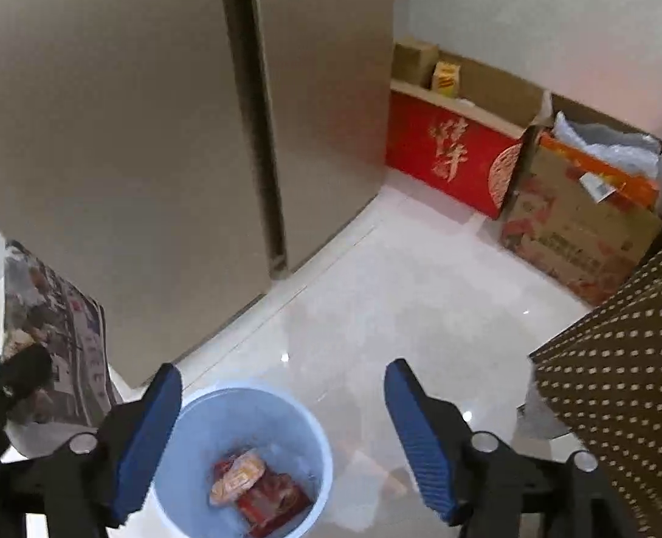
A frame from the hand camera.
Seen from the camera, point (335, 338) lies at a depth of 83.1 cm.
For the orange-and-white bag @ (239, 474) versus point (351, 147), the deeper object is point (351, 147).
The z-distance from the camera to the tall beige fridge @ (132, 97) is 39.0 cm.
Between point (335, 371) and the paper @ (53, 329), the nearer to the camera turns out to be the paper @ (53, 329).
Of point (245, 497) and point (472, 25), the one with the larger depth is point (472, 25).
